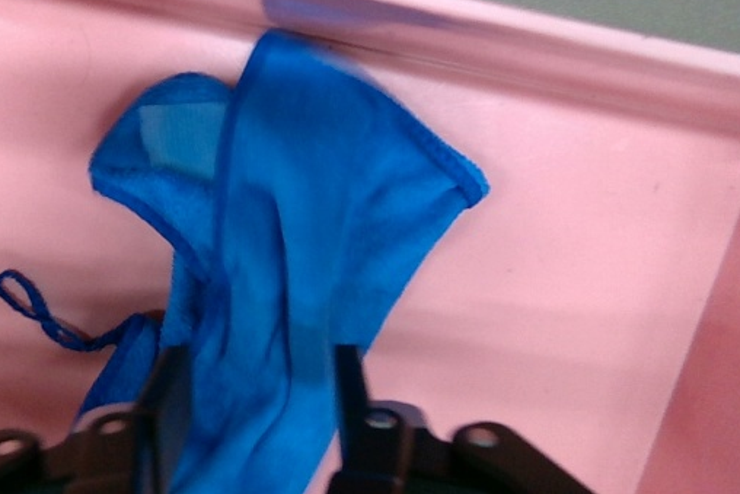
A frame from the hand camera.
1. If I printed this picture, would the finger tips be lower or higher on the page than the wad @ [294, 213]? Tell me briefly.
In the picture, the finger tips appear lower than the wad @ [294, 213].
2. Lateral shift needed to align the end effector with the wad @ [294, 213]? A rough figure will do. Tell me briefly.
Approximately 0.01 metres right.
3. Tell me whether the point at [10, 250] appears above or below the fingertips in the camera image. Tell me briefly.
The point at [10, 250] appears above the fingertips in the camera image.
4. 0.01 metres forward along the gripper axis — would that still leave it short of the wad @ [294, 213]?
yes
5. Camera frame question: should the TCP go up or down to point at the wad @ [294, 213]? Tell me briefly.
Shift up, then it points at the wad @ [294, 213].
